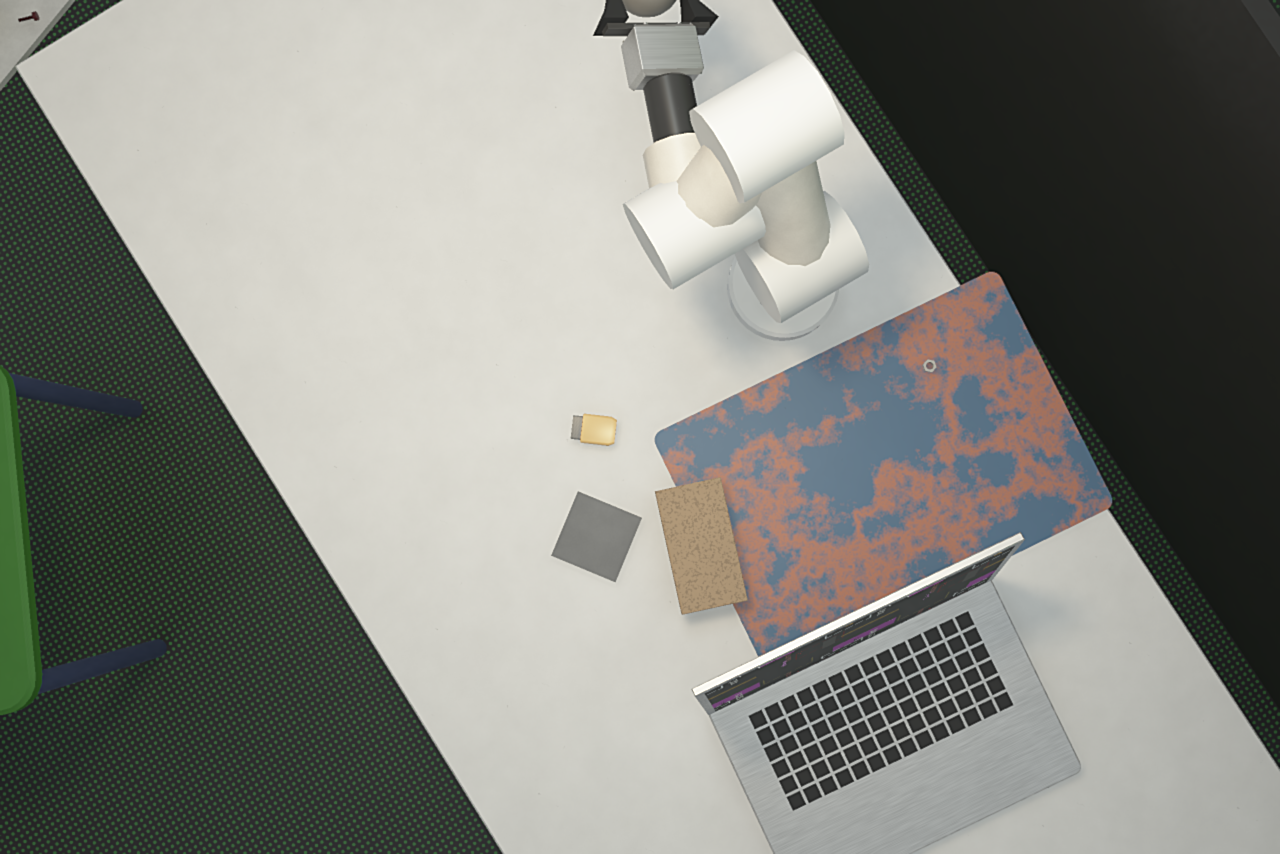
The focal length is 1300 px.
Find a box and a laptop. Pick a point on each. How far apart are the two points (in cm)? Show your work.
Box: at (701, 546), depth ≈ 138.8 cm
Laptop: at (893, 720), depth ≈ 139.6 cm
Offset across the image ≈ 27.9 cm
Depth offset = 139.6 - 138.8 = 0.8 cm
Distance = sqrt(offset across the image^2 + depth offset^2) = sqrt(27.9^2 + 0.8^2) = 27.9 cm
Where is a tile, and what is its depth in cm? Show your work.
Pixel: (596, 536)
Edge pixels: (564, 523), (628, 549)
Apparent size = sqrt((628 - 564)^2 + (549 - 523)^2) = 69 px
Physical size ≈ 7.5 cm
Depth = focal length * physical size / apparent size = 1300 * 7.5 / 69 = 141.3 cm
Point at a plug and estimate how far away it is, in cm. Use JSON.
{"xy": [594, 429], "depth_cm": 141.7}
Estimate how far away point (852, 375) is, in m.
1.43
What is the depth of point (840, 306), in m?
1.44
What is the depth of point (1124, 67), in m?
1.36
